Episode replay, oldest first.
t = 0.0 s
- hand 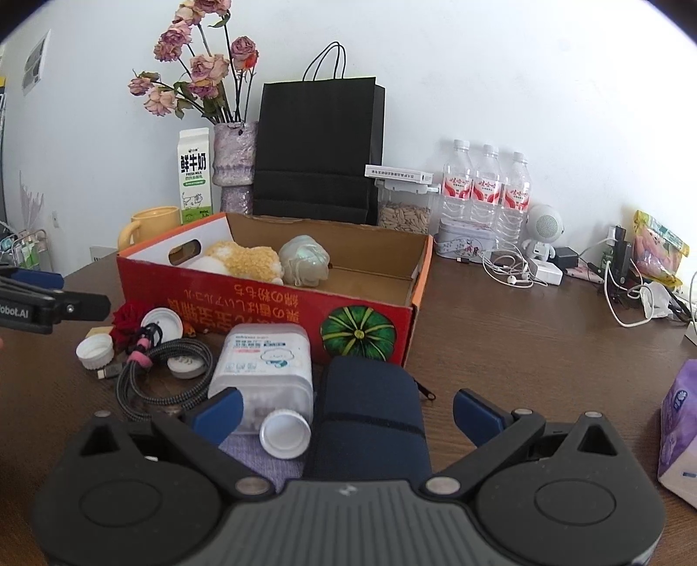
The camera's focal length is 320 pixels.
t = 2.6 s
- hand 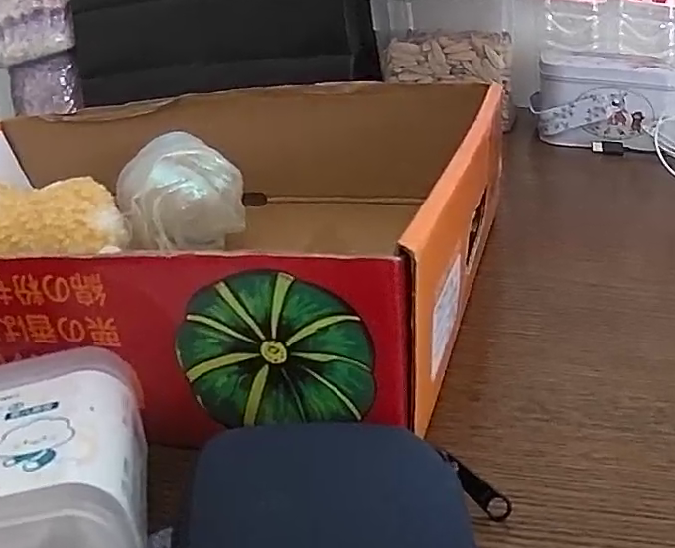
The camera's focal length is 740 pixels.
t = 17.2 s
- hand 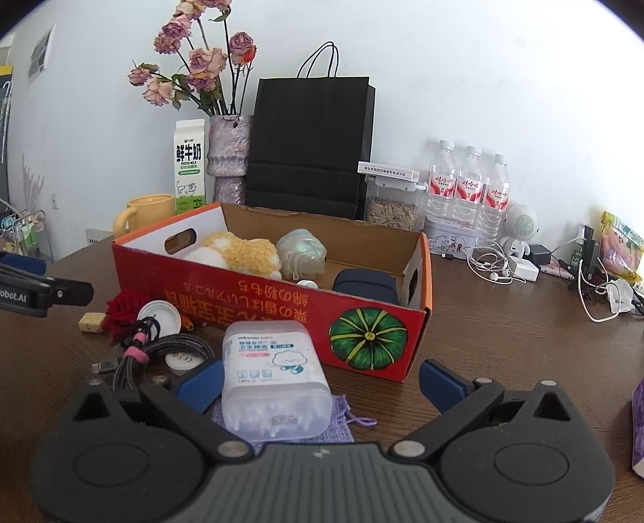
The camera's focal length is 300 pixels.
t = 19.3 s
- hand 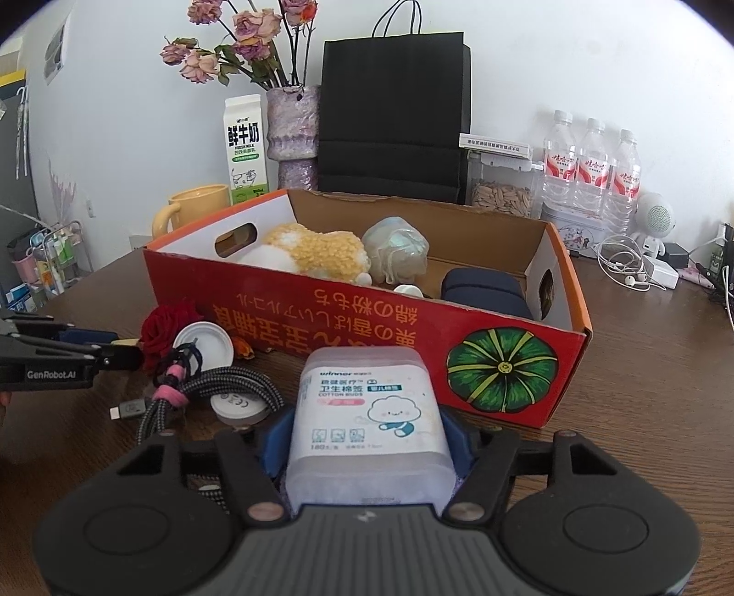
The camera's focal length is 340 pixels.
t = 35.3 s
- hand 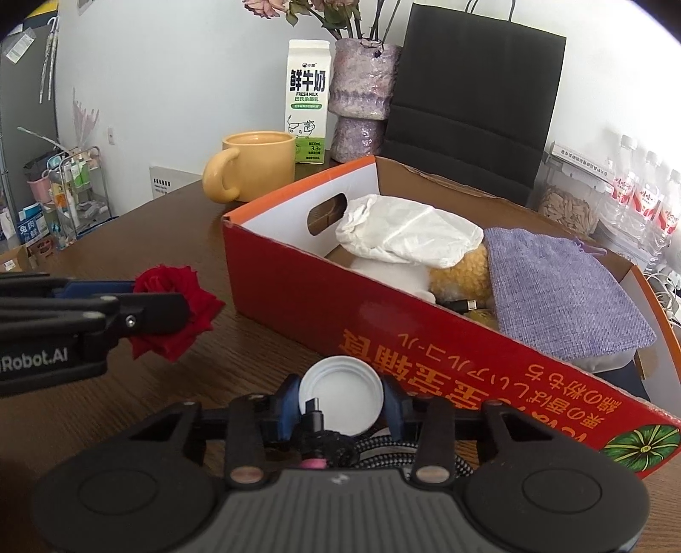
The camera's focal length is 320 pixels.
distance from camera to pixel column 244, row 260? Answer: Roughly 0.177 m
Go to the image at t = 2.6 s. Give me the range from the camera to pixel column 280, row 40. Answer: Roughly 0.568 m
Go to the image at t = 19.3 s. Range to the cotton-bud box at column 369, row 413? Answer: Roughly 0.120 m
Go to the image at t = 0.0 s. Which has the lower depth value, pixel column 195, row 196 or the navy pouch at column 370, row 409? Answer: The navy pouch at column 370, row 409
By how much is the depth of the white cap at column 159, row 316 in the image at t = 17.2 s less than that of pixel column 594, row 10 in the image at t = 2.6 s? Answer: 0.312 m
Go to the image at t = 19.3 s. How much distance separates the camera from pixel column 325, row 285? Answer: Roughly 0.180 m
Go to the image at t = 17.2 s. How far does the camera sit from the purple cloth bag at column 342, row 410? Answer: Roughly 0.193 m
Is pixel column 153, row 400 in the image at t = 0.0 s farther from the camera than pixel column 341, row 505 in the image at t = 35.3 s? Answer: Yes
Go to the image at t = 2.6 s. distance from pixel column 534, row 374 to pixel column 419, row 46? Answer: Roughly 0.351 m
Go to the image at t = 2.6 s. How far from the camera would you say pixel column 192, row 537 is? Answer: Roughly 0.133 m
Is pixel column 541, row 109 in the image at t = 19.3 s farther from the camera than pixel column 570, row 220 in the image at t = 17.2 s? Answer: No
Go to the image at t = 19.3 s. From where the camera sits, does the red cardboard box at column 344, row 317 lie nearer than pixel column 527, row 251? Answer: Yes
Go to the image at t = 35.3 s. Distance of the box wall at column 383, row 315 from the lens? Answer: Roughly 0.147 m
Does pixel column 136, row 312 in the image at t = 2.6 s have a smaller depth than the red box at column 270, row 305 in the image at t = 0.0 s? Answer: Yes
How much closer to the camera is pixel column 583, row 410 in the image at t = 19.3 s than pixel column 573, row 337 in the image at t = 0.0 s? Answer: 0.152 m
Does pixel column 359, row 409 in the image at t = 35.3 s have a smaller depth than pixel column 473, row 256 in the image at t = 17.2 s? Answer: Yes
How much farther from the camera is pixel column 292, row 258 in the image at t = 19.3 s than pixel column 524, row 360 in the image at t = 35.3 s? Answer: 0.154 m
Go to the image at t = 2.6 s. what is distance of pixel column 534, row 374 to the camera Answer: Roughly 0.253 m
